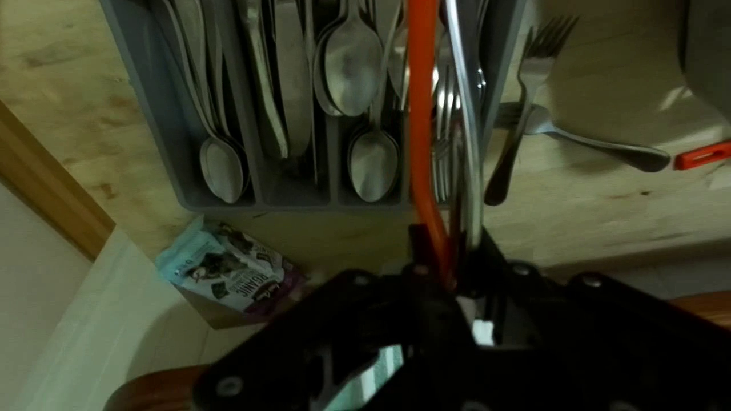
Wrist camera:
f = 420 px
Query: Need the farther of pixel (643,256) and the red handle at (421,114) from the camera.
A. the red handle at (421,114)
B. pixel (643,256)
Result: B. pixel (643,256)
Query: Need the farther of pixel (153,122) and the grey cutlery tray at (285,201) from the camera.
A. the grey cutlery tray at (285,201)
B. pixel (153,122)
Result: A. the grey cutlery tray at (285,201)
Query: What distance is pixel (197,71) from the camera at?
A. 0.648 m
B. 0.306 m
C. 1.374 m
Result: B. 0.306 m
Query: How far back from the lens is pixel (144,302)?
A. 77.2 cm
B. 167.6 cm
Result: A. 77.2 cm
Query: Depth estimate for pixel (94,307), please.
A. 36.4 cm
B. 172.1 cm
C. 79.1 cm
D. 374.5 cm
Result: C. 79.1 cm
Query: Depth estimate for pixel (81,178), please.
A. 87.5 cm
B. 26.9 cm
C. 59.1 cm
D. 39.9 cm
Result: D. 39.9 cm
